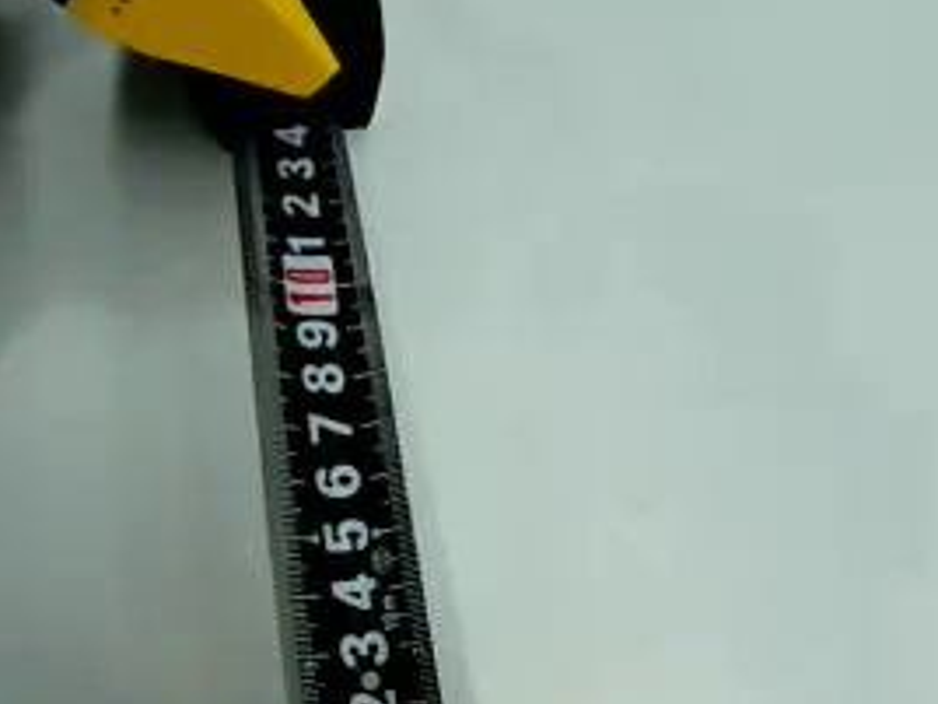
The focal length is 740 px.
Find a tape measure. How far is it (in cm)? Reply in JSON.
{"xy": [358, 632], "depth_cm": 11.5}
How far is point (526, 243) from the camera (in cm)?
16.0
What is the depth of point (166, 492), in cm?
14.3
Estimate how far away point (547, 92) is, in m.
0.17
